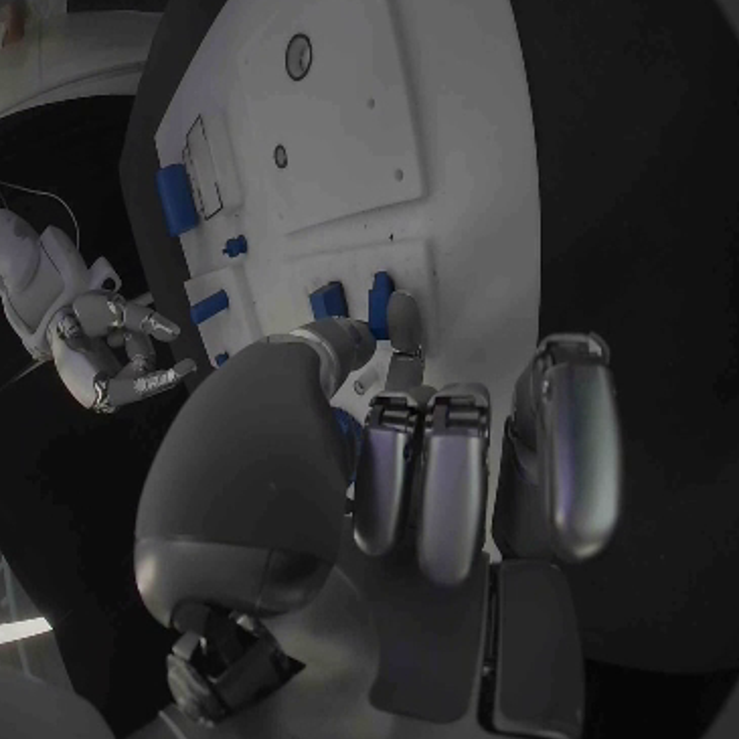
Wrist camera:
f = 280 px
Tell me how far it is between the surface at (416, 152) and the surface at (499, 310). 69 mm.
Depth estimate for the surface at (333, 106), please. 113 mm.
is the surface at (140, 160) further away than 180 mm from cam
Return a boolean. True
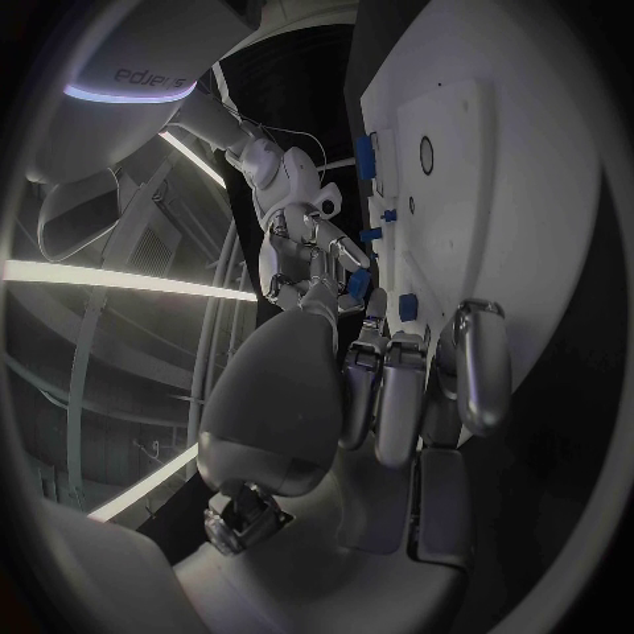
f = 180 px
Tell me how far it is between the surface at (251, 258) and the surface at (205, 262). 1674 mm.
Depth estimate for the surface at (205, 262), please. 2583 mm.
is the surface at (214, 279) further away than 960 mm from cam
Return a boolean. True
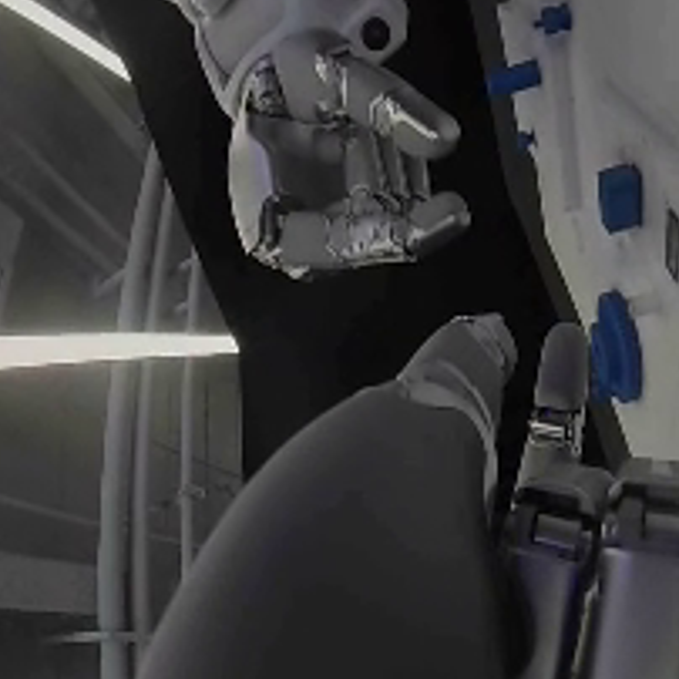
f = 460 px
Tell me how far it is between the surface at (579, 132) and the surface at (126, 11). 1587 mm.
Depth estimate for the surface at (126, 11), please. 1342 mm.
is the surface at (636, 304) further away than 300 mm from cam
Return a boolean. False
